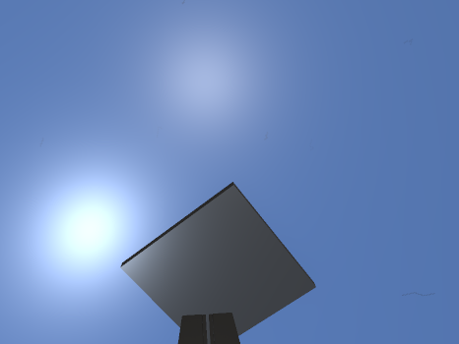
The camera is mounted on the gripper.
- lateral correction for the point at x=410, y=342: right
- lateral gap from the gripper to the tile (cm; count right as positive): 0.5
- distance from fingertips to the point at x=309, y=183 (cm): 5.7
- the point at x=327, y=221 left or right of hand: right
- the tile forward distance from tips along the approach axis (cm): 1.5
- EE-frame vertical error the tile (cm; positive means up): 1.5
